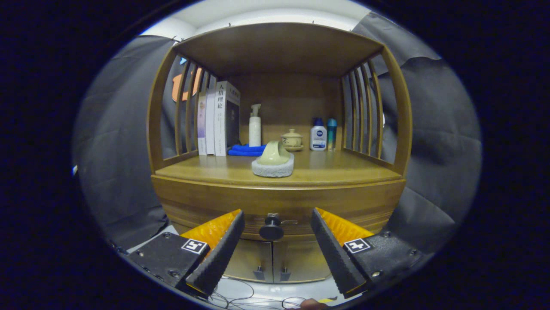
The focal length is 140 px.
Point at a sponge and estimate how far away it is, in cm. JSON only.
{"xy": [274, 169], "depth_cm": 21.9}
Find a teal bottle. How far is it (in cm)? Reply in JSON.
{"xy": [331, 132], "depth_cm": 50.3}
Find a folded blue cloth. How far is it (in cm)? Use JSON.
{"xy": [245, 150], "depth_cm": 39.6}
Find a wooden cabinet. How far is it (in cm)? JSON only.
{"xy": [279, 202], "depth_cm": 19.9}
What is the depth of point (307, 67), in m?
0.404
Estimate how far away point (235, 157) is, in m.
0.373
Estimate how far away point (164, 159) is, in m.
0.246
